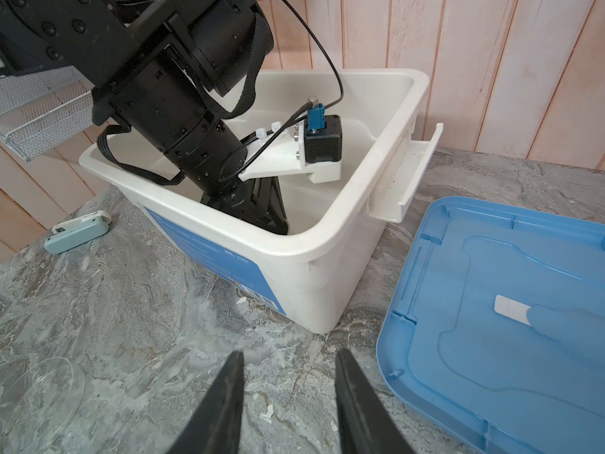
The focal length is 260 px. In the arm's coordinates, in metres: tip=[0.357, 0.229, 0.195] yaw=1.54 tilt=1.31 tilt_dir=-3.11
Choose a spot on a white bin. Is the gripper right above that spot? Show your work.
White bin: pixel (300, 271)
Where the gripper would land: (335, 452)
Offset right in the image ~ 0.000 m
Offset up in the image ~ 0.068 m
Image right, in the arm's axes = (cos(yaw), sin(yaw)) = (cos(1.54), sin(1.54)) = (0.031, 1.000)
Image up, in the arm's axes = (-sin(yaw), cos(yaw)) = (-1.000, 0.031)
Move = offset right * image right + offset up * image up = 0.000 * (0.031, 1.000) + 0.068 * (-1.000, 0.031) = (-0.068, 0.002) m
Goal = tip + move = (0.357, 0.229) + (-0.068, 0.002) = (0.289, 0.231) m
Distance to move = sqrt((-0.068)**2 + 0.002**2) = 0.068 m
Lined up (within 0.02 m)? 0.068 >= 0.02, so no
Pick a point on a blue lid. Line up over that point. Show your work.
Blue lid: pixel (531, 340)
Where the gripper would land: (335, 452)
Offset right in the image ~ 0.181 m
Offset up in the image ~ 0.064 m
Image right, in the arm's axes = (cos(yaw), sin(yaw)) = (cos(1.54), sin(1.54)) = (0.031, 1.000)
Image up, in the arm's axes = (-sin(yaw), cos(yaw)) = (-1.000, 0.031)
Move = offset right * image right + offset up * image up = 0.181 * (0.031, 1.000) + 0.064 * (-1.000, 0.031) = (-0.058, 0.183) m
Goal = tip + move = (0.357, 0.229) + (-0.058, 0.183) = (0.299, 0.412) m
Distance to move = sqrt((-0.058)**2 + 0.183**2) = 0.192 m
Lined up before moving (within 0.02 m)? 0.192 >= 0.02, so no
